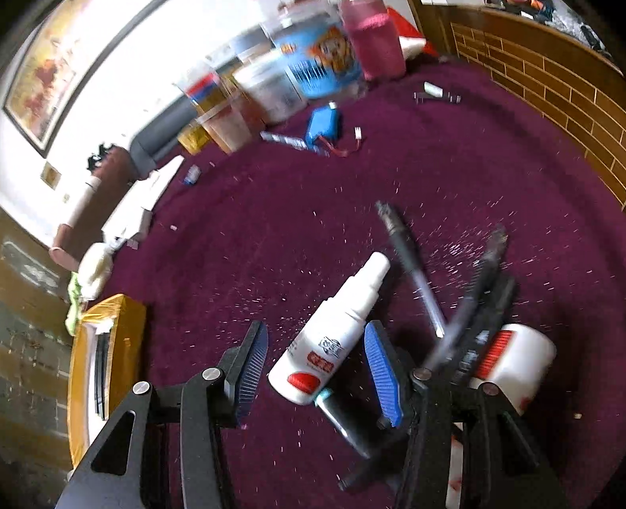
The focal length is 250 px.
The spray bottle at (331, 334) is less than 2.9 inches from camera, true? no
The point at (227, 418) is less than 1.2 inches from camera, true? no
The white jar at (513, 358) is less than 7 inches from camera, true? yes
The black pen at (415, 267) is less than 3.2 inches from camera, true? no
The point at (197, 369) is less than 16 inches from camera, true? yes
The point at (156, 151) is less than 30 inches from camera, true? no
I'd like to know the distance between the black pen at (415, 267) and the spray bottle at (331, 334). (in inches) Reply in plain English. Straight line: 3 inches.
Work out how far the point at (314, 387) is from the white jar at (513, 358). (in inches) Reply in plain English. About 4 inches, straight-line.
